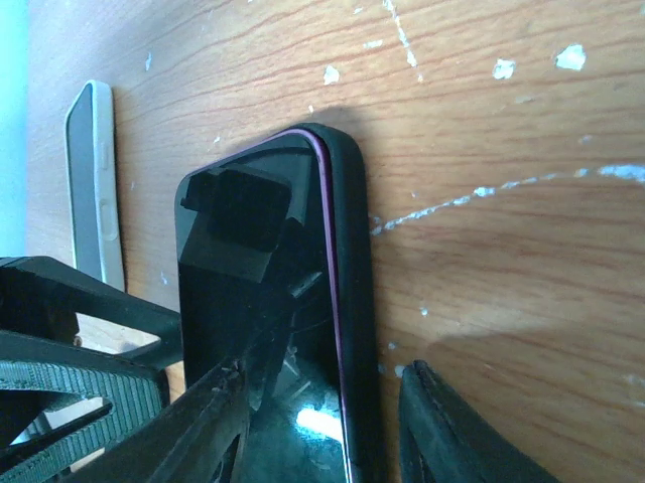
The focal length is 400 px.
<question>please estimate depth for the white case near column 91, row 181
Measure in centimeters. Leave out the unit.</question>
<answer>25</answer>
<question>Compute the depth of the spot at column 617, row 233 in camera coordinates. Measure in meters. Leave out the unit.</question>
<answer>0.07</answer>
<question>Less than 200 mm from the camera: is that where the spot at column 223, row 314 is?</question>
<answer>Yes</answer>
